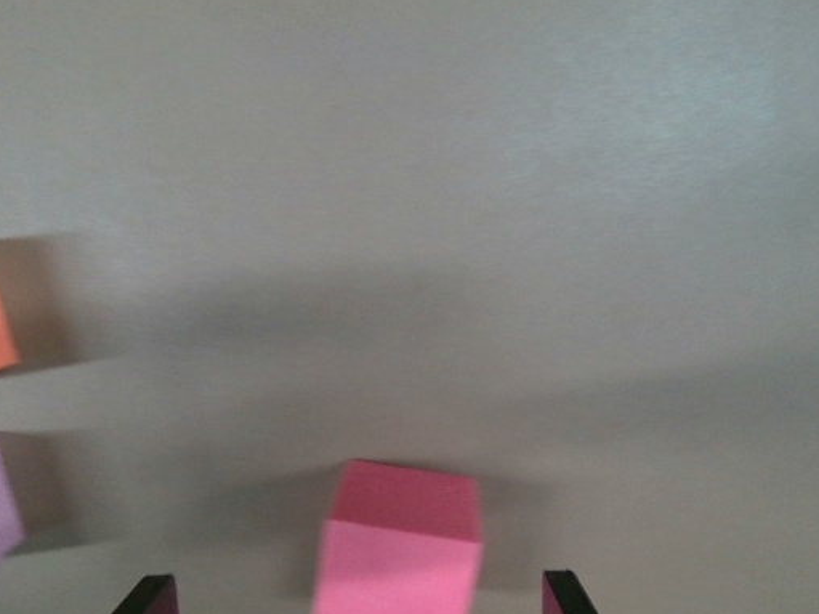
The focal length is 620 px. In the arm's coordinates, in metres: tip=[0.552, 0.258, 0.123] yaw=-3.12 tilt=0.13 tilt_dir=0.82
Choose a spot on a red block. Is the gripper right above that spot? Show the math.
Red block: pixel (395, 585)
Going straight down, the gripper lands at: (402, 427)
Gap right in the picture ≈ 0.002 m
Gap up in the picture ≈ -0.045 m
Picture right, in the arm's axes = (cos(yaw), sin(yaw)) = (cos(-3.12), sin(-3.12)) = (-1.000, -0.022)
Picture up, in the arm's axes = (-sin(yaw), cos(yaw)) = (0.022, -1.000)
Move = gap right * picture right + gap up * picture up = 0.002 * (-1.000, -0.022) + (-0.045) * (0.022, -1.000) = (-0.003, 0.045) m
New position = tip + move = (0.552, 0.258) + (-0.003, 0.045) = (0.549, 0.303) m
Length of the move = sqrt((-0.003)^2 + 0.045^2) = 0.045 m
Lined up (within 0.02 m)? 0.045 >= 0.02, so no
